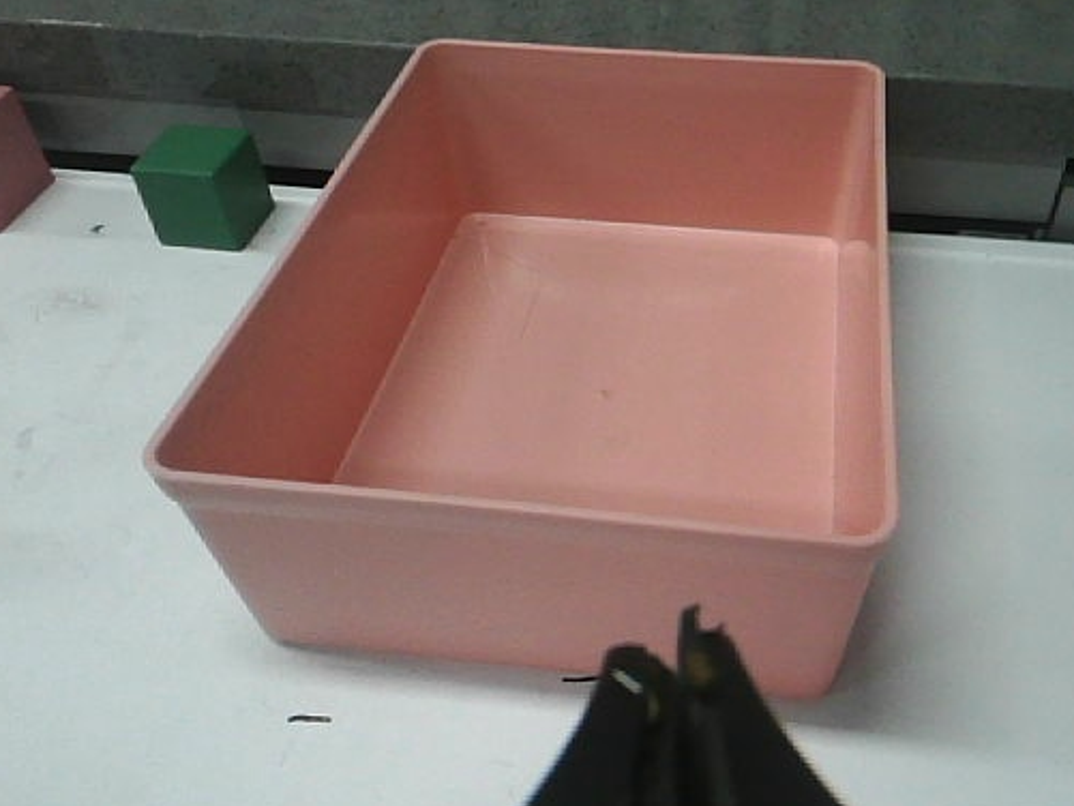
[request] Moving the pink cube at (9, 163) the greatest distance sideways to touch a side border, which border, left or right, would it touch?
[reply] right
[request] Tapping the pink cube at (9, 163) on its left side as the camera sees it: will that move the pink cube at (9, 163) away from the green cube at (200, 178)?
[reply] no
